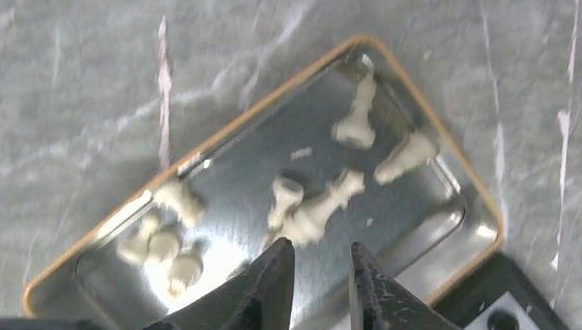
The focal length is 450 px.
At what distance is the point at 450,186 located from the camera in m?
0.24

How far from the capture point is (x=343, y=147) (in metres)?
0.24

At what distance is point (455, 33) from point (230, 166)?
14.0cm

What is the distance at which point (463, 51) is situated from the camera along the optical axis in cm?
23.8

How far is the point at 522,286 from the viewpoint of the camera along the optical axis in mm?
230

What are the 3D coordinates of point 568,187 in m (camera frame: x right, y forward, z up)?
(0.161, 0.243, -0.013)

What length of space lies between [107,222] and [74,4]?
0.11 metres

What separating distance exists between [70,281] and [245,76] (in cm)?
14.2

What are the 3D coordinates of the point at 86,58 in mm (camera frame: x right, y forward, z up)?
(-102, 240, 53)

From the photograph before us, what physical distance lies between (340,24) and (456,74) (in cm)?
6.8

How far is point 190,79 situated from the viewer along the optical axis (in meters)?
0.24

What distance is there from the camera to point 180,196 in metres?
0.23

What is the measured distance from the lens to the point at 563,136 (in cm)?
24.1

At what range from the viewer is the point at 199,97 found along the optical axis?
0.789ft

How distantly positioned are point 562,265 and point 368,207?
0.408 feet

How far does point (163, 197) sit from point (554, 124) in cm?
21.7

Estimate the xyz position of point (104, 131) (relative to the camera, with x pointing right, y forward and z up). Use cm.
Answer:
(-9.5, 24.2, 1.7)

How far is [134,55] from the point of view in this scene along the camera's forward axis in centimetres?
23.9
